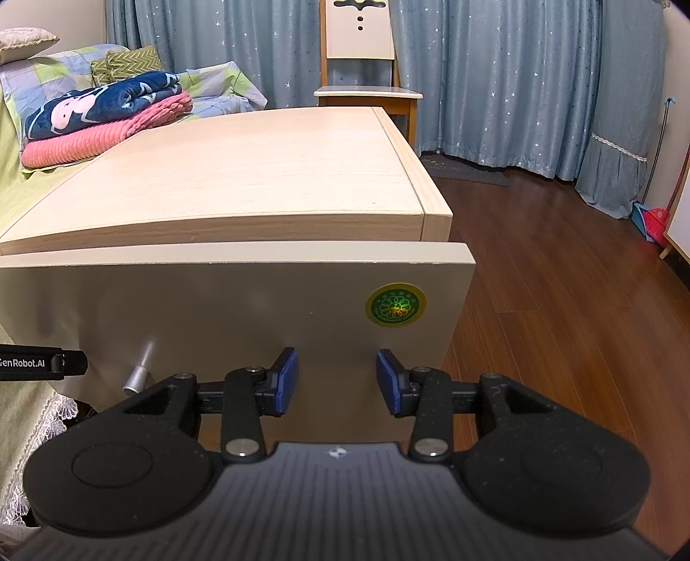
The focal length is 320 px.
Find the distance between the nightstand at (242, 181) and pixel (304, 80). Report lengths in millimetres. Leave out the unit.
1503

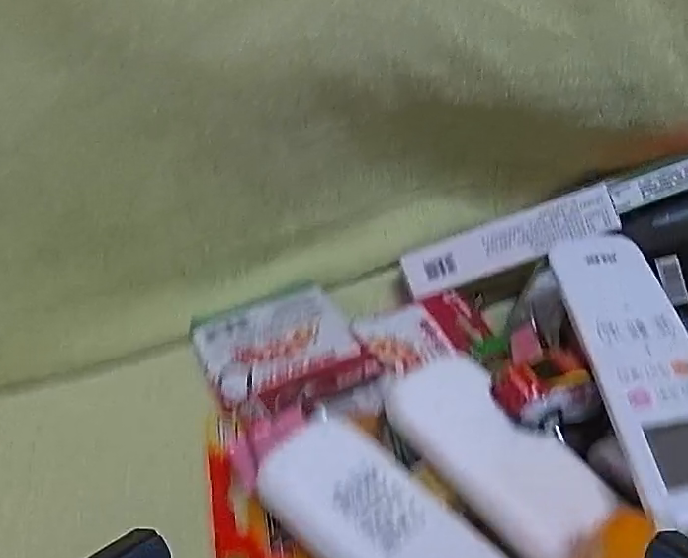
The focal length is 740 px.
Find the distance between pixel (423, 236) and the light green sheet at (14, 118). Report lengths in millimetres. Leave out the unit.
250

